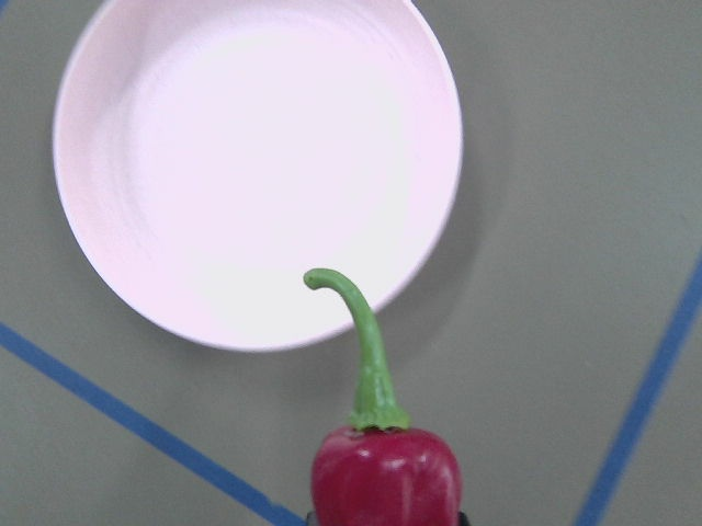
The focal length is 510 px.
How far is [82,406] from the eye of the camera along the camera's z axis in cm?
26.8

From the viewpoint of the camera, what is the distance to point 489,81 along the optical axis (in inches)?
10.62

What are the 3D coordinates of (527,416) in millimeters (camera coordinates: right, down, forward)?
(87, 75, 252)

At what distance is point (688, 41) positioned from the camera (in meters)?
0.27

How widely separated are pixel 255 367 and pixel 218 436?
40 millimetres

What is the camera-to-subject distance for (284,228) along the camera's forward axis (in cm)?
26.6

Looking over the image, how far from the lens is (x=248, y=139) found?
272 millimetres

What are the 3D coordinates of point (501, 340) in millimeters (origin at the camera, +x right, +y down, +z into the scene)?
(76, 38, 257)

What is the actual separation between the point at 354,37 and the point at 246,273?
13.7 cm

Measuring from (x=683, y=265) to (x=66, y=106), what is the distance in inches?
12.88

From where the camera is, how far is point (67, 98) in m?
0.27

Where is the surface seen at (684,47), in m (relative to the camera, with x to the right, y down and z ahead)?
(0.175, -0.114, 0.265)

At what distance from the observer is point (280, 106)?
27.2 centimetres

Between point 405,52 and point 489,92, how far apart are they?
5.0 centimetres

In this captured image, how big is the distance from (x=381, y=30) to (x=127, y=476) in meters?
0.27

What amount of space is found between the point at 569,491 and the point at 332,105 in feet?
0.75

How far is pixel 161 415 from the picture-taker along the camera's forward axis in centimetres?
26.4

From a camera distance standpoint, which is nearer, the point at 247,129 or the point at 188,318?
the point at 188,318

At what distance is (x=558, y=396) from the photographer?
9.94 inches
